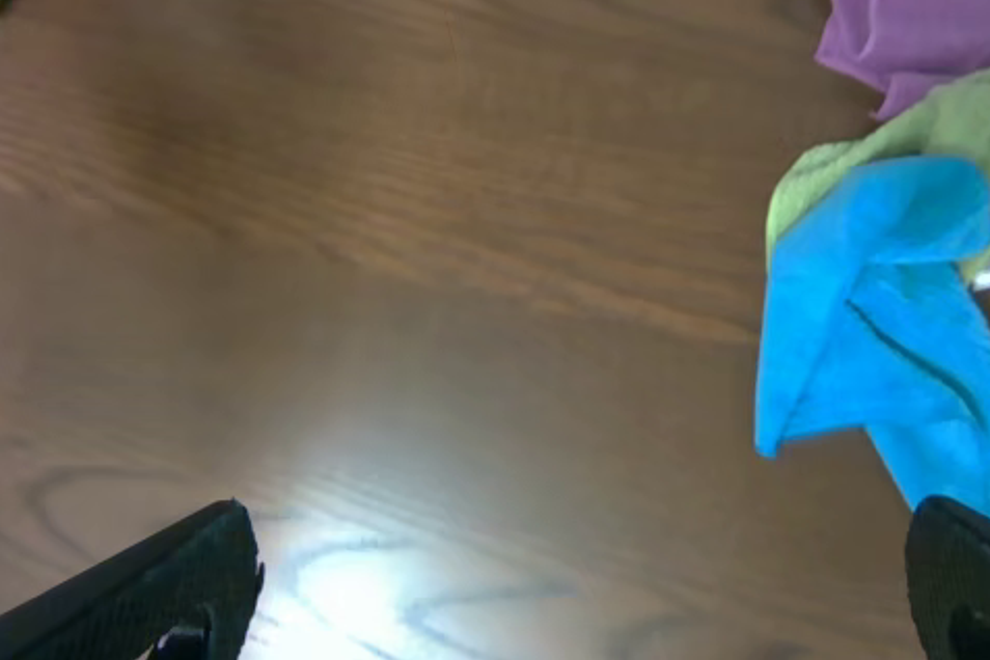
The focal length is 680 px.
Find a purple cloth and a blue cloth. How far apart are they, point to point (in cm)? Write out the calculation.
Purple cloth: pixel (930, 23), depth ~ 44.0 cm
Blue cloth: pixel (883, 358), depth ~ 41.2 cm
Difference across the image ~ 22.3 cm
Depth difference = 44.0 - 41.2 = 2.8 cm
Distance = sqrt(difference across the image**2 + depth difference**2) = sqrt(22.3**2 + 2.8**2) = 22.5 cm
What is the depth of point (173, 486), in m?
0.488
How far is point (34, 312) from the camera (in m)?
0.519
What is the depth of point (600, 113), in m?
0.497
